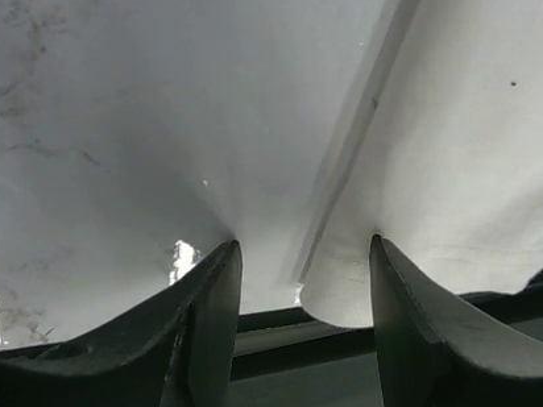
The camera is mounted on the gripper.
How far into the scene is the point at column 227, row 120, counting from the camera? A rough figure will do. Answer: Roughly 12 centimetres.
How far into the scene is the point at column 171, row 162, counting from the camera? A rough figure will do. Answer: Roughly 13 centimetres.
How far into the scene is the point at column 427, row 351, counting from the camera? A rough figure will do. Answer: Roughly 8 centimetres.
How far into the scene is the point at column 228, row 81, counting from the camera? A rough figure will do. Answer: Roughly 12 centimetres.
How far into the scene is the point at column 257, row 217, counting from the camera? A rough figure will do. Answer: Roughly 15 centimetres.
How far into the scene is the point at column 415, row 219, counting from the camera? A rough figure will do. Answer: Roughly 16 centimetres.
